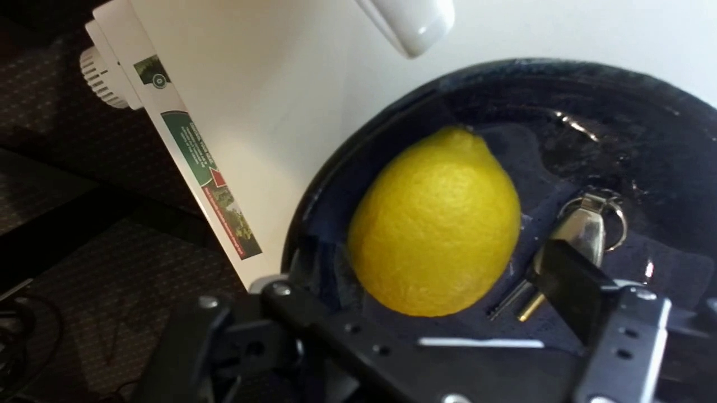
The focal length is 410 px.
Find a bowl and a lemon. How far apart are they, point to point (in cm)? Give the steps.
Bowl: pixel (643, 140), depth ≈ 15.3 cm
Lemon: pixel (434, 230), depth ≈ 13.3 cm
Difference across the image ≈ 8.7 cm
Depth difference = 15.3 − 13.3 = 2.0 cm
Distance = √(difference across the image² + depth difference²) = √(8.7² + 2.0²) = 8.9 cm
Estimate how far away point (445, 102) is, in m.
0.138
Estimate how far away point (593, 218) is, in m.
0.177
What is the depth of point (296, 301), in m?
0.109
